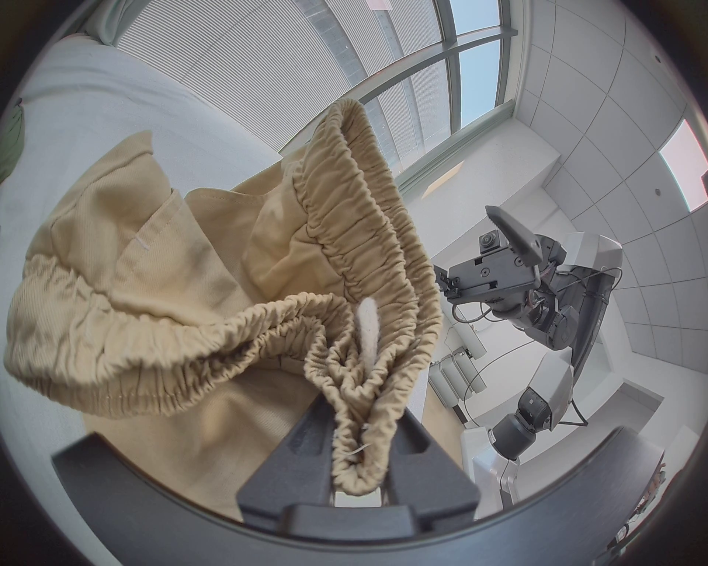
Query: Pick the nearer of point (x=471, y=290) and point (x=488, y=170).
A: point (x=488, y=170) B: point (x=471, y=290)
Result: B
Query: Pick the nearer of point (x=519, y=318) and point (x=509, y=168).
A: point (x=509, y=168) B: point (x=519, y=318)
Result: B
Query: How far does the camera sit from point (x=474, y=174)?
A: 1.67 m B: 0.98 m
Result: A
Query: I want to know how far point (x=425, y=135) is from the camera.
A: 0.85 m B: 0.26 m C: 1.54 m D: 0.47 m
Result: C
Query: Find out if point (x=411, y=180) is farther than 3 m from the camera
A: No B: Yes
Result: A
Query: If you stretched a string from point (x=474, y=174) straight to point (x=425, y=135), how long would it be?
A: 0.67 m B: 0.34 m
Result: A
